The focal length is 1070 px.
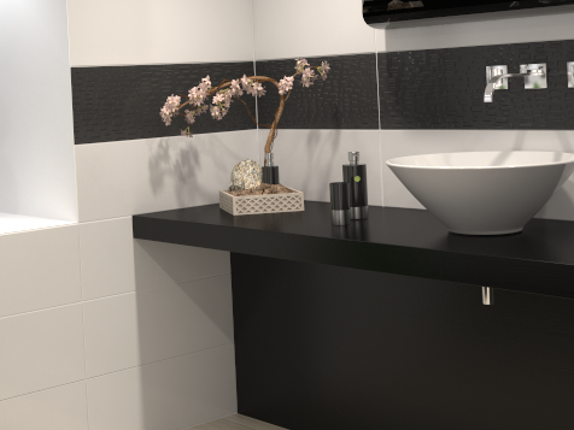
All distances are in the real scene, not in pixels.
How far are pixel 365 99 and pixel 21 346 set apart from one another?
151cm

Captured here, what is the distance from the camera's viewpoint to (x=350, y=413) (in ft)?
12.9

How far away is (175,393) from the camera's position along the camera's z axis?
415 centimetres

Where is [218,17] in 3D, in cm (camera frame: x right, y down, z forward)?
(-27, -78, 419)

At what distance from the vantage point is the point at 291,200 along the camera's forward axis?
3896 millimetres

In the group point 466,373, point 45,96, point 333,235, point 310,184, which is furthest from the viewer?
point 310,184

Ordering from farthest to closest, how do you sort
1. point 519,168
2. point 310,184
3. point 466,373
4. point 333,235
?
point 310,184
point 466,373
point 333,235
point 519,168

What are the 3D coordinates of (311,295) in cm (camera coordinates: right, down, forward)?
(9, 29, 400)

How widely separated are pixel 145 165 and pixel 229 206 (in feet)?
1.19

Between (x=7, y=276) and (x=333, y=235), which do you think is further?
(x=7, y=276)

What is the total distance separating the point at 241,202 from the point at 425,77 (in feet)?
2.56

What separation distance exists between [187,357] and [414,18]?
157 cm

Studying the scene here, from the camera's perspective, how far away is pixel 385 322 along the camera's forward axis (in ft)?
12.4

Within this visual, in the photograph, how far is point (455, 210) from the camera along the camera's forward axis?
123 inches

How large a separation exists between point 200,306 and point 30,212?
76 cm

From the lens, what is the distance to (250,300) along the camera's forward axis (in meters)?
4.25

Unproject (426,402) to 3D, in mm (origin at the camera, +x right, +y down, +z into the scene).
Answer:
(450, 612, 3684)

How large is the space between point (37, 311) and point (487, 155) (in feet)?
5.25

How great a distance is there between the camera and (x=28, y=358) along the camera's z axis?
3.68m

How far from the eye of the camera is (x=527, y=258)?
9.15 feet

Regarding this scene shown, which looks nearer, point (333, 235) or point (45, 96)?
point (333, 235)

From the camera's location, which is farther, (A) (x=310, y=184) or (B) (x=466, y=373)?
(A) (x=310, y=184)

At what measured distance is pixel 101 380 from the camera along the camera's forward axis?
3.90 m
